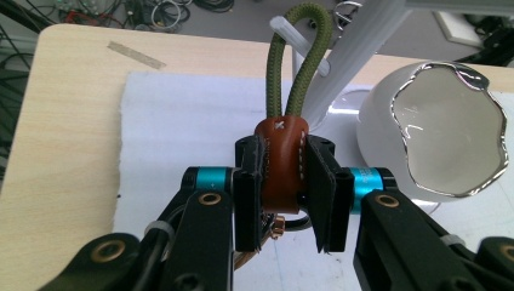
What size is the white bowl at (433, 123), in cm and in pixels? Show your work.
Physical span ≈ 13.6 cm
Edge pixels: (358, 134), (504, 129)
Span in pixels = √((504 − 358)² + (134 − 129)²) = 146 px
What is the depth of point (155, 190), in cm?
23.2
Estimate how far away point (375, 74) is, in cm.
39.6
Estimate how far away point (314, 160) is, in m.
0.09
